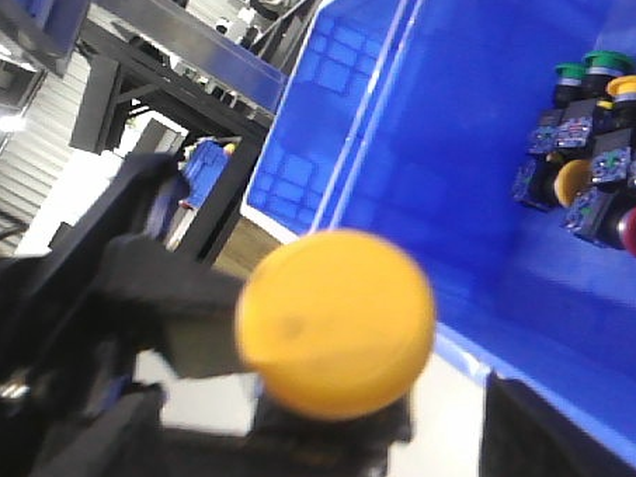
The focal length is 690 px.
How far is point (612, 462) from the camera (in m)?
0.086
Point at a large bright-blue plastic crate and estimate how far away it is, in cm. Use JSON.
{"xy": [403, 152], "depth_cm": 56.5}
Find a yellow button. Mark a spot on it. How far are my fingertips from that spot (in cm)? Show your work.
Where the fingertips would meet: at (324, 437), depth: about 11.7 cm
Yellow button: at (334, 309), depth: about 13.1 cm
Forward = object depth - fingertip depth = 13.1 - 11.7 = 1.4 cm
Right of the fingertips: about 0.2 cm
Down from the fingertips: about -2.0 cm
Straight-line distance = sqrt(forward^2 + right^2 + down^2) = sqrt(1.4^2 + 0.2^2 + (-2.0)^2) = 2.4 cm
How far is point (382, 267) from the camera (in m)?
0.135
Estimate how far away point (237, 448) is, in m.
0.156
